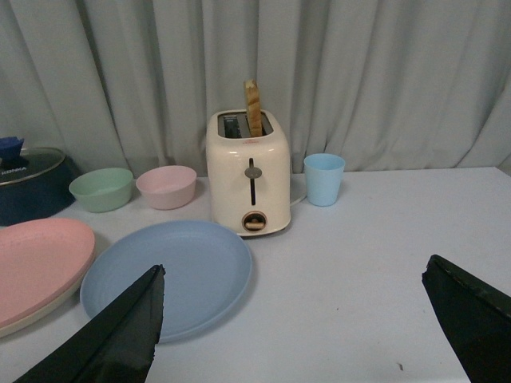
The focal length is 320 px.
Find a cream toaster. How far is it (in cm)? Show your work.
Location: (249, 167)
Edges: (209, 174), (290, 170)
Size in pixels = √((290 − 209)² + (174 − 170)²) = 81 px
True size ≈ 12.6 cm
Depth = focal length × true size ÷ size in pixels = 320 × 12.6 ÷ 81 = 49.8 cm
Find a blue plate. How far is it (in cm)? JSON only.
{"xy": [204, 258], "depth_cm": 49.1}
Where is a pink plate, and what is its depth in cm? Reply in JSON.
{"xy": [46, 254], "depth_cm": 50.2}
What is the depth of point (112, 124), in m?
0.657
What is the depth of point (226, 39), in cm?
56.5
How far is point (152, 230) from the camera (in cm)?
52.8
